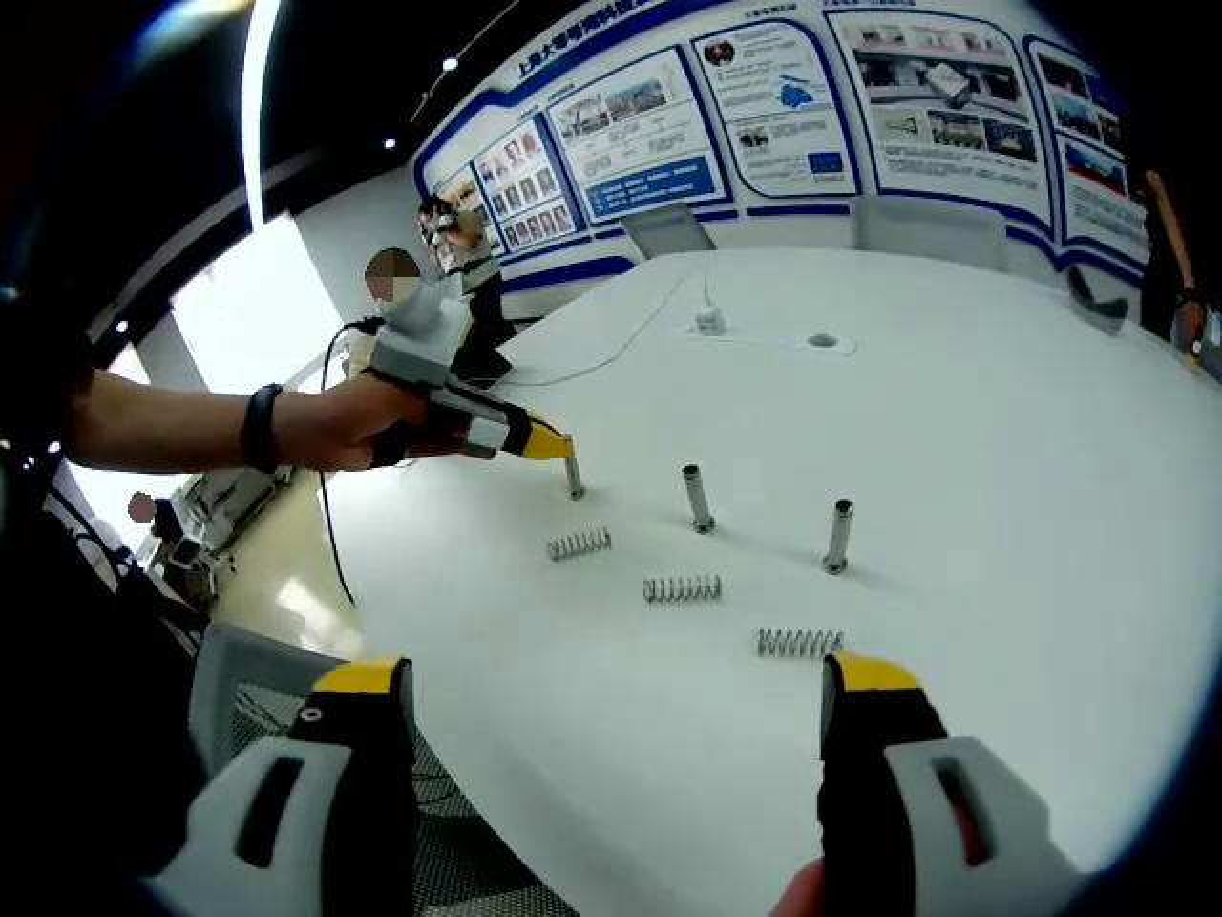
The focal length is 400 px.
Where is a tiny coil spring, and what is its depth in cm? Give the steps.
Position in the image: (669, 587)
Endpoints: (644, 588), (720, 588)
Size in pixels = 720 - 644 = 76 px
Actual size ≈ 5.2 cm
Distance = focal length × actual size / size in pixels = 400 × 5.2 / 76 = 27.4 cm
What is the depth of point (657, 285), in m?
0.87
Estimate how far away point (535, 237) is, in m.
2.99
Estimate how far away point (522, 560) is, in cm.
32.8
